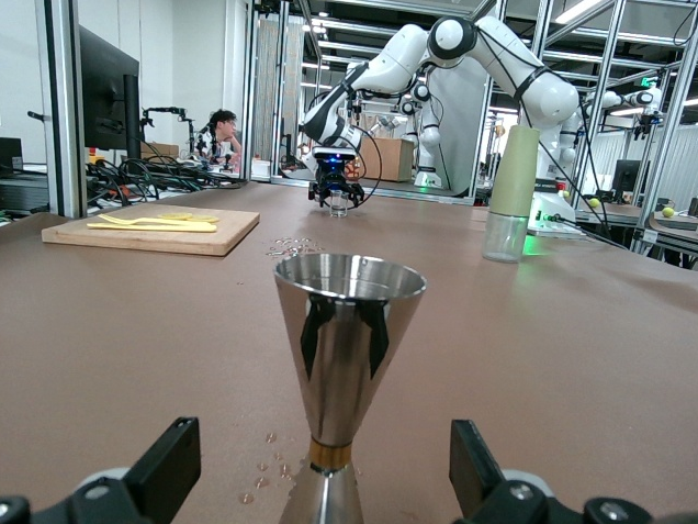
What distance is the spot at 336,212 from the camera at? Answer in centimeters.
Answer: approx. 112.0 cm
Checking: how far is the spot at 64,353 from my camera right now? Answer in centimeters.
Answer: approx. 29.4 cm
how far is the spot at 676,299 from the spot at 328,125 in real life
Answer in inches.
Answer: approx. 35.1 in
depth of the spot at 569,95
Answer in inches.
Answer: approx. 39.6 in
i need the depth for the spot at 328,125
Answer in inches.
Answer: approx. 46.3 in
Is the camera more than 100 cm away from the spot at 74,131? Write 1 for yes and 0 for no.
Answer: 0
